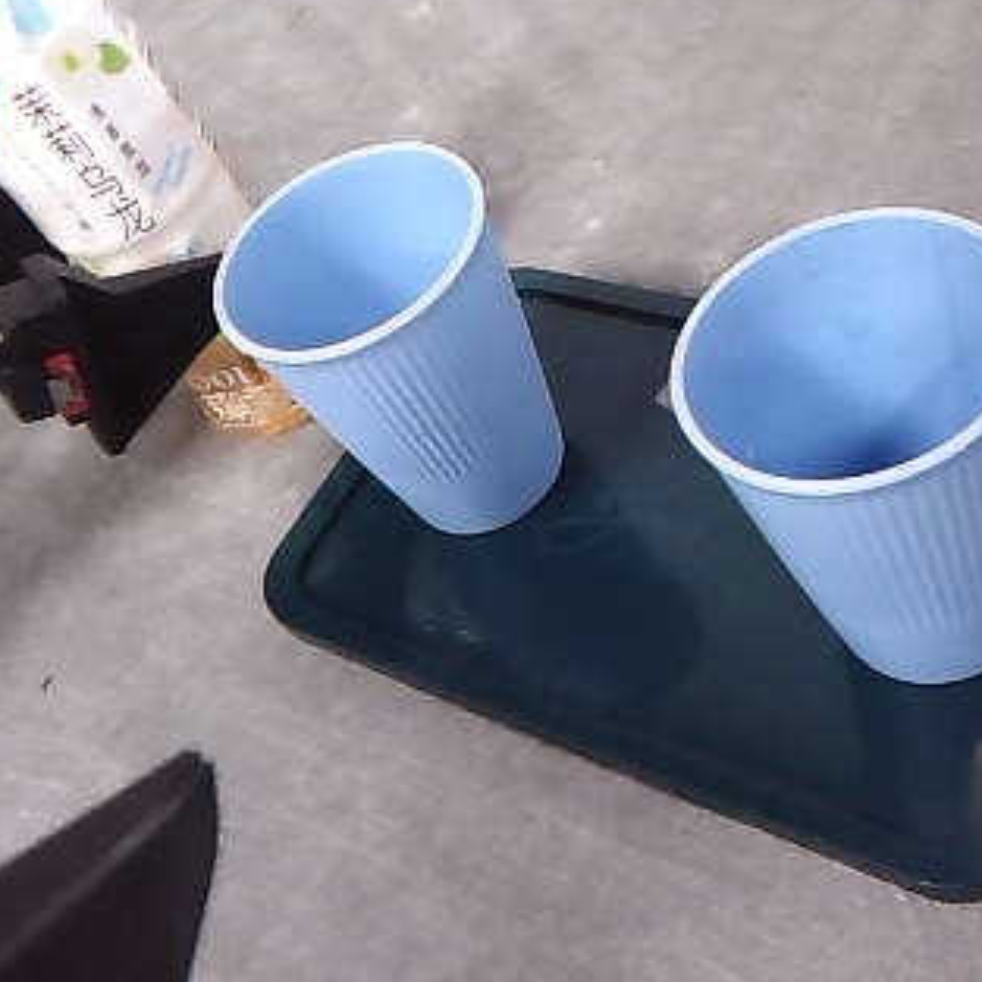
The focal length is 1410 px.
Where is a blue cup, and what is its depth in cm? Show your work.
Position in the image: (858, 371)
Endpoints: (856, 214), (856, 654)
Apparent span = 654 - 214 = 440 px
Real span ~ 11.3 cm
Distance = focal length * real span / apparent span = 1410 * 11.3 / 440 = 36.2 cm
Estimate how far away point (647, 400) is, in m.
0.471
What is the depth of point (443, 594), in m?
0.449
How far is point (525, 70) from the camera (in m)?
0.613
